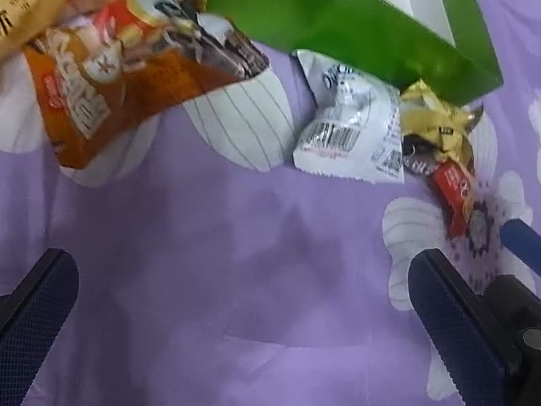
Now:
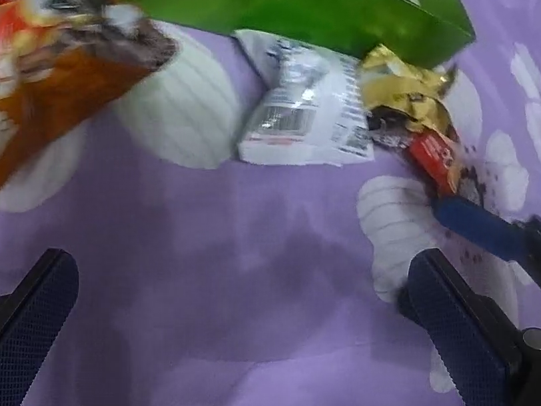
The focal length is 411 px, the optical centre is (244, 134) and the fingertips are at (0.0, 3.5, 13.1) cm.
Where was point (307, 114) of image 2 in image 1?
[354, 133]
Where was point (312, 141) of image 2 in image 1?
[355, 157]
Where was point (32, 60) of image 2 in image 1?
[134, 53]
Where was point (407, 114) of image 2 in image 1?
[436, 144]
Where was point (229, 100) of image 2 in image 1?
[284, 112]
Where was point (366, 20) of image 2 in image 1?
[409, 55]
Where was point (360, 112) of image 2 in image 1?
[398, 137]
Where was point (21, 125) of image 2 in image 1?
[114, 109]
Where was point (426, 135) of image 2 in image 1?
[449, 166]
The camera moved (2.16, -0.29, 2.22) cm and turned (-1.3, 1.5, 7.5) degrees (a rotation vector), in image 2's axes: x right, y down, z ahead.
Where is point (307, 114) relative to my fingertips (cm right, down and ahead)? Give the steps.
Match in image 1: (354, 133)
Lens distortion: too large to triangulate
Estimated depth ≈ 18.3 cm
Right of the camera = (x − centre x) × depth / focal length = (307 − 244) × 18.3 / 411 = 2.8 cm
Down from the camera = (y − centre y) × depth / focal length = (114 − 134) × 18.3 / 411 = -0.9 cm
From the fingertips = (right, down, depth) − fingertips = (2.8, -0.9, 18.3) − (0.0, 3.5, 13.1) = (2.8, -4.4, 5.2) cm
If I closed now, would that point be between the fingertips? no
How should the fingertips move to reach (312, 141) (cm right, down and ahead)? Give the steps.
Match in image 1: (355, 157)
Lens distortion: too large to triangulate
Estimated depth ≈ 19.1 cm
Right of the camera = (x − centre x) × depth / focal length = (312 − 244) × 19.1 / 411 = 3.2 cm
Down from the camera = (y − centre y) × depth / focal length = (141 − 134) × 19.1 / 411 = 0.3 cm
From the fingertips = (right, down, depth) − fingertips = (3.2, 0.3, 19.1) − (0.0, 3.5, 13.1) = (3.2, -3.2, 6.0) cm
If I closed now, would that point be between the fingertips? no
